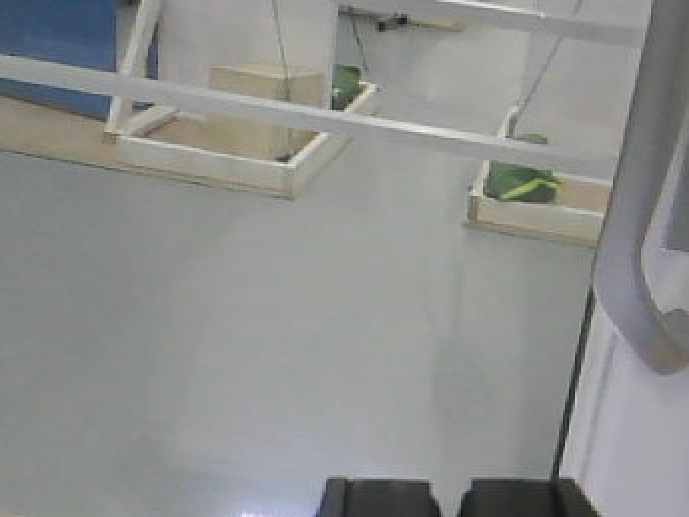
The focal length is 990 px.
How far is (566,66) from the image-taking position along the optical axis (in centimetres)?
49.8

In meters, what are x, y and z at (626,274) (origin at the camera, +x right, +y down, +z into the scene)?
(0.139, 0.008, 0.476)

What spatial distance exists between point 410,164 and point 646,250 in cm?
13.3

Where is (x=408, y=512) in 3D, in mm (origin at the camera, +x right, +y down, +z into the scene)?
(7, 27, 104)

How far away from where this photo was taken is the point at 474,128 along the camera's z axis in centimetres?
50.5

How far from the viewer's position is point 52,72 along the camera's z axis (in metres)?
0.537

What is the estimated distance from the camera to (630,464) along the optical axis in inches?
22.75

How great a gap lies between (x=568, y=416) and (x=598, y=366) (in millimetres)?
59

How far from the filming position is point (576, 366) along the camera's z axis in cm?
63.0

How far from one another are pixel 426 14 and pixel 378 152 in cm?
8.2

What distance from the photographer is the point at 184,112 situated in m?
0.525

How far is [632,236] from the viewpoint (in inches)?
18.28

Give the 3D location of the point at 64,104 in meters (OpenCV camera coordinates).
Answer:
(-0.146, -0.081, 0.542)

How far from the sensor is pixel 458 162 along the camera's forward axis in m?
0.525

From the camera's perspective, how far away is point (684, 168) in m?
0.460
